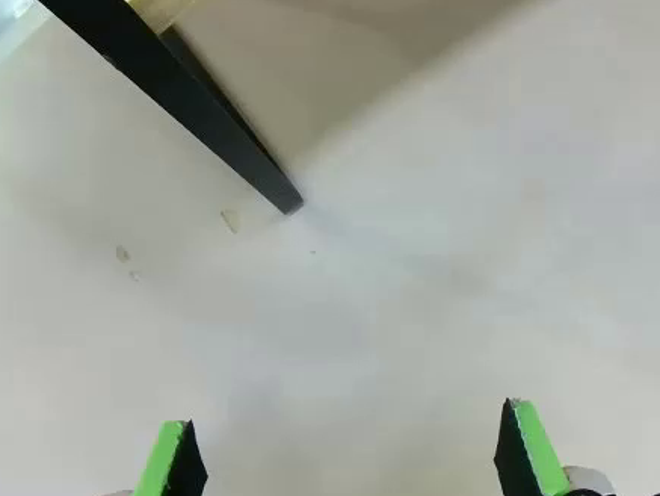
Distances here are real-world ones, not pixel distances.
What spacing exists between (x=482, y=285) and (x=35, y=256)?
0.234 m

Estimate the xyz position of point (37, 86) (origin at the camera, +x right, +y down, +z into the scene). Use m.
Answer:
(-0.179, -0.102, 0.294)

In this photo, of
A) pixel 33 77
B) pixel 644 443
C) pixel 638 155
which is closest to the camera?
pixel 644 443

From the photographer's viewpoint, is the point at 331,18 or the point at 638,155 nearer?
the point at 638,155

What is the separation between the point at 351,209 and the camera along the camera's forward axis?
0.252m

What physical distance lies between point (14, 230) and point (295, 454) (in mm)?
200

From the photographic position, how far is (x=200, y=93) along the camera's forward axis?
13.3cm

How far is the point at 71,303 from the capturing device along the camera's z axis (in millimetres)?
264

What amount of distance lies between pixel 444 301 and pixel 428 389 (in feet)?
0.130

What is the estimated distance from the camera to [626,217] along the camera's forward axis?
0.233m

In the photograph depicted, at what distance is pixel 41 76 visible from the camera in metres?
0.295

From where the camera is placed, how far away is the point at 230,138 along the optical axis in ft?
0.530

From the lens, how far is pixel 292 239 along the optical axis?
254 mm

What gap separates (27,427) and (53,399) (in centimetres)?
2.5

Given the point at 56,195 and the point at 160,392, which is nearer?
the point at 160,392

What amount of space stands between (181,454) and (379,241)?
0.149m

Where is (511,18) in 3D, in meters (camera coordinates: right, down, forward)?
(0.094, -0.120, 0.257)

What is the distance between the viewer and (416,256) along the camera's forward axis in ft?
0.800

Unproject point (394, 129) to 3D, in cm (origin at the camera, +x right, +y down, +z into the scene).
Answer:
(3.1, -5.7, 25.6)

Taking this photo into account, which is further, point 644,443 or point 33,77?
point 33,77

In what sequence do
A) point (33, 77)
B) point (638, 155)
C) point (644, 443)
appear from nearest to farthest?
1. point (644, 443)
2. point (638, 155)
3. point (33, 77)

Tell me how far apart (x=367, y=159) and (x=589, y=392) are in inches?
5.89

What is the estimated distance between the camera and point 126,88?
28.4 centimetres
